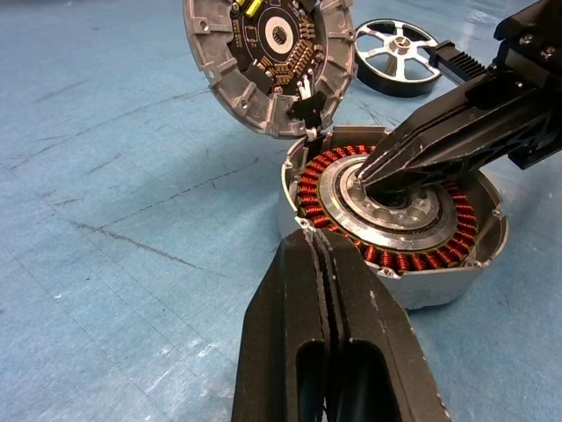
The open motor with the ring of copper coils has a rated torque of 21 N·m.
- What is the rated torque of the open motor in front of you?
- The open motor's rated torque is 21 N·m.
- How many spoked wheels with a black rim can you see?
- One.
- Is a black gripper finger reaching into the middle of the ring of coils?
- Yes.
- Work out whether the silver hub @ (386, 211) or point (420, 278) is the more distant one. Use a full sentence.
- As for the silver hub @ (386, 211) and point (420, 278), the farther away is the silver hub @ (386, 211).
- farther from camera: point (115, 146) or point (516, 258)? Use a full sentence.
- Of the pair point (115, 146) and point (516, 258), the one farther out is point (115, 146).
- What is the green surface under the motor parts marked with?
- The surface is blue, with dark scuffs.
